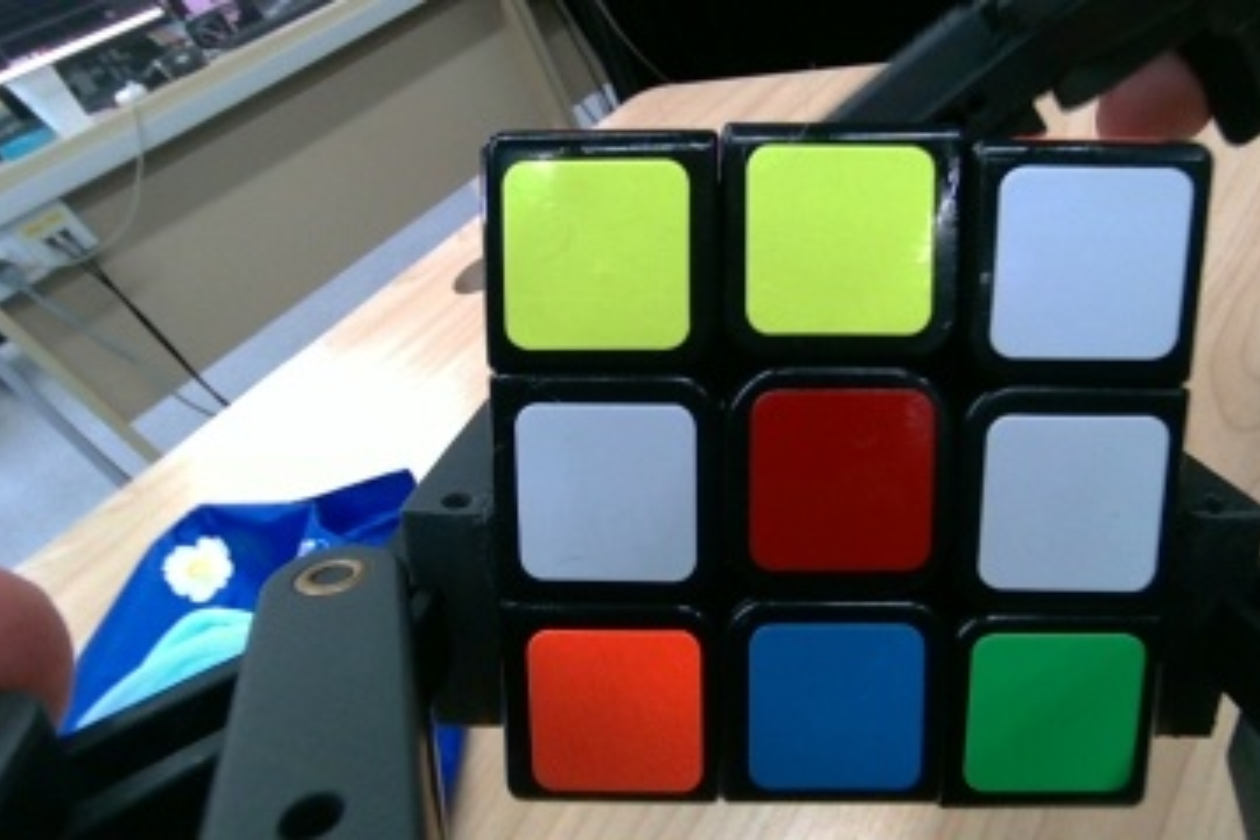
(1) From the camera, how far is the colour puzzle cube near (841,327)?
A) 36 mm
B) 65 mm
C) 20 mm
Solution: B) 65 mm
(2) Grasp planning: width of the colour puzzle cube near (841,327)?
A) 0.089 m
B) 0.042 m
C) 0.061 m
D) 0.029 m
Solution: C) 0.061 m
